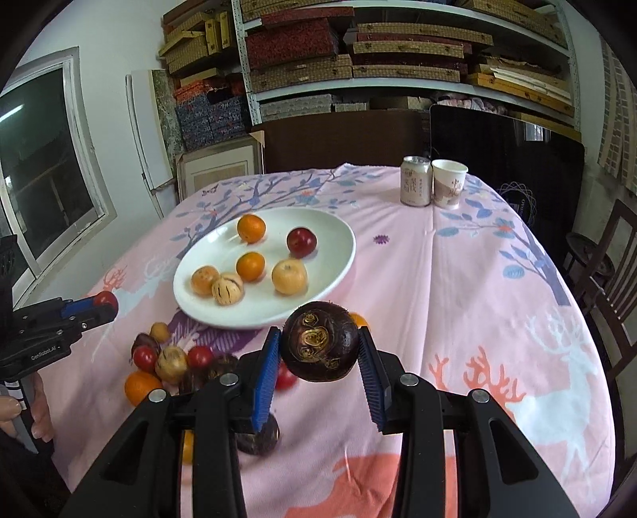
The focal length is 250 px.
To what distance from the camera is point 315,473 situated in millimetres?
138

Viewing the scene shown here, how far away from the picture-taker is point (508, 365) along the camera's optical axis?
0.173 meters

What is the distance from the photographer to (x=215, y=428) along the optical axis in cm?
5.2

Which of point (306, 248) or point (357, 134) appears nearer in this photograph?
point (306, 248)

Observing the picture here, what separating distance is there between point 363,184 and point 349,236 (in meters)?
0.283

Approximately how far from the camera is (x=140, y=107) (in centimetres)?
92.1

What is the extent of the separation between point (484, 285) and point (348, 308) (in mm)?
171

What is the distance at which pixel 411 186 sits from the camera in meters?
0.423

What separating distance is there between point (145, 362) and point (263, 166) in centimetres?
121.1

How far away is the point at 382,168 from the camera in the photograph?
0.624 meters

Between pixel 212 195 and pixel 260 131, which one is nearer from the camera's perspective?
pixel 212 195

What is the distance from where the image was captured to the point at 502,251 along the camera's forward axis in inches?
11.19

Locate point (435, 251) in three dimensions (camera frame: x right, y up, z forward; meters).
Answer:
(0.164, 0.029, 0.323)

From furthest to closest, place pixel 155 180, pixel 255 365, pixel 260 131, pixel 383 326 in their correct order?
pixel 155 180 > pixel 260 131 > pixel 383 326 > pixel 255 365

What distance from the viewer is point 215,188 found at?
69.4cm

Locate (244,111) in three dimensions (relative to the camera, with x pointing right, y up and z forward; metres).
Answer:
(-0.444, 0.936, 1.167)

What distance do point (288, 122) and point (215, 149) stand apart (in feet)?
1.552
